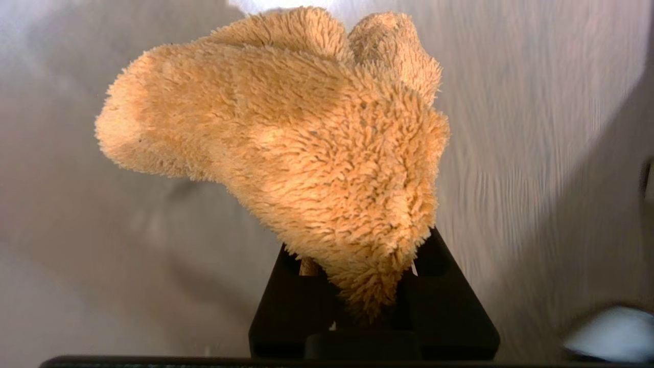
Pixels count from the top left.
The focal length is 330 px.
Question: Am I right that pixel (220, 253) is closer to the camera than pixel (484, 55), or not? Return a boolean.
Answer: false

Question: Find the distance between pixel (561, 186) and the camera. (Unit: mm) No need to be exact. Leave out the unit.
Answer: 356

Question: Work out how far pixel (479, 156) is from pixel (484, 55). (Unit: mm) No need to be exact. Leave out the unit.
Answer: 94

